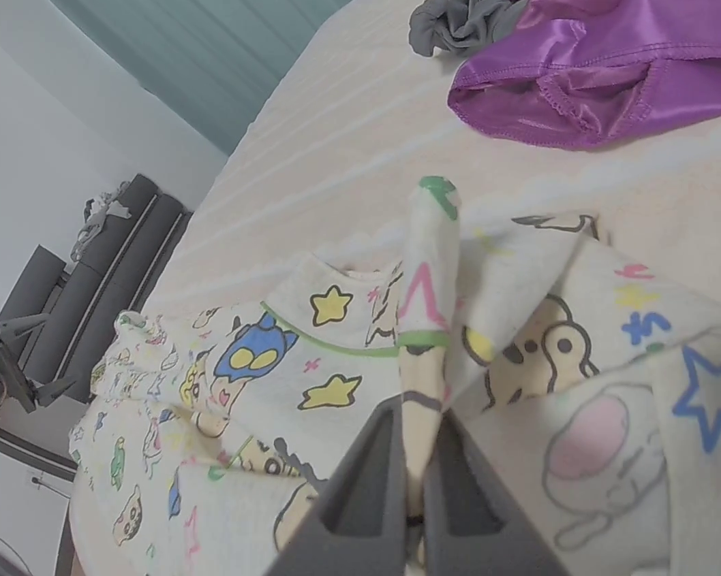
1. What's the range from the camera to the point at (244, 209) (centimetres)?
~40 cm.
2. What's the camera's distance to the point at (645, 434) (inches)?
~3 in.
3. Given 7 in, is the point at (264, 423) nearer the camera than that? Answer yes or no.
Yes.
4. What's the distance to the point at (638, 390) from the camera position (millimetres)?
~83 mm.
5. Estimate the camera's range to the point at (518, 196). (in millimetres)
~144 mm.
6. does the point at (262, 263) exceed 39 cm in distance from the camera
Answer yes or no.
No.
